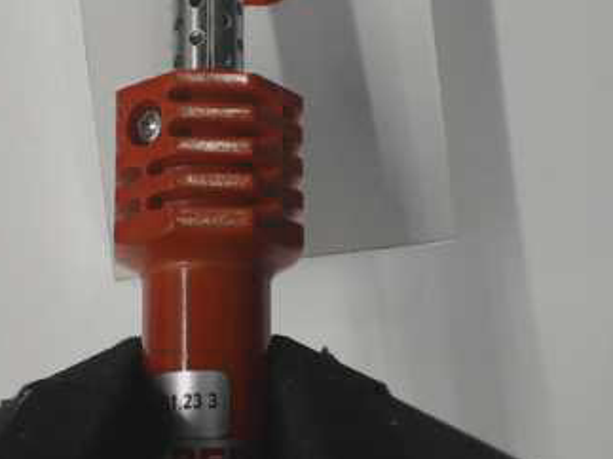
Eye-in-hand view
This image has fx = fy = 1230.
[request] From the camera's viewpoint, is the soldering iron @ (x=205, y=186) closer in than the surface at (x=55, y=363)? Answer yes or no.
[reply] Yes.
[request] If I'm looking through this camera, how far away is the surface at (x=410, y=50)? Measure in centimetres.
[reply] Approx. 20.0 cm.
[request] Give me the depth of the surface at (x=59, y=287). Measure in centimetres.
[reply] Approx. 20.9 cm.
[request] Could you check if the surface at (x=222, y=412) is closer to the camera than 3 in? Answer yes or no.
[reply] No.
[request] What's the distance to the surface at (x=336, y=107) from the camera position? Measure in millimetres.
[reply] Approx. 198 mm.
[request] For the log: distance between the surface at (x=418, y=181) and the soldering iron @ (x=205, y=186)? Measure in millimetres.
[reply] Approx. 57 mm.
